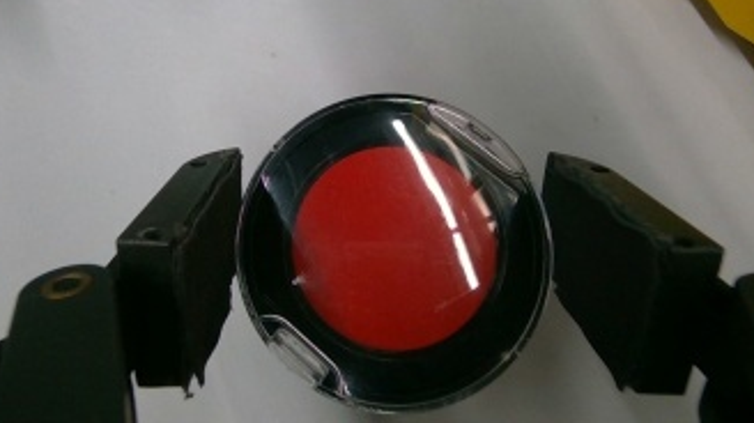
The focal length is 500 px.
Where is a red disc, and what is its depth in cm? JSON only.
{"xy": [394, 244], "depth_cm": 8.0}
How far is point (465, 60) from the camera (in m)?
0.162
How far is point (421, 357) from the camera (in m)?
0.075
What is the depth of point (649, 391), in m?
0.069
